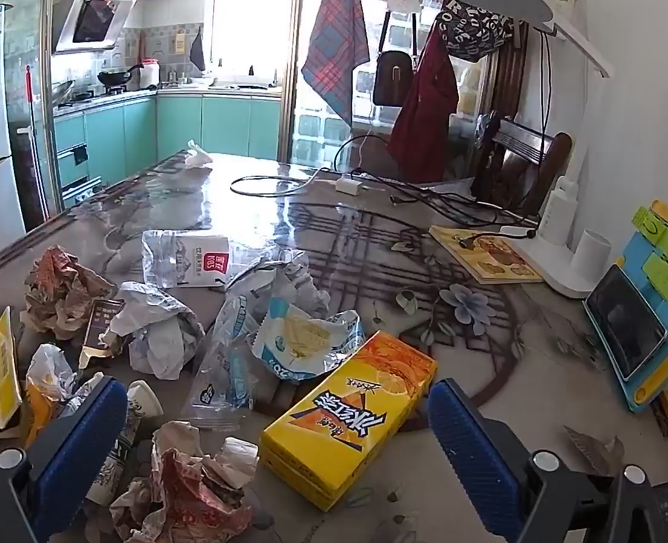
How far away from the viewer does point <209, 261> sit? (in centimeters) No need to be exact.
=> 34
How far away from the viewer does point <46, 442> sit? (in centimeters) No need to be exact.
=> 6
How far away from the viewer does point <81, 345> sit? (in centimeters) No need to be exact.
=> 26
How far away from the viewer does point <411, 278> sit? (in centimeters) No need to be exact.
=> 45
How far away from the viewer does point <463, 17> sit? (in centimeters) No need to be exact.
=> 81
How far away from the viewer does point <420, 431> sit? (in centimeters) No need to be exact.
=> 25
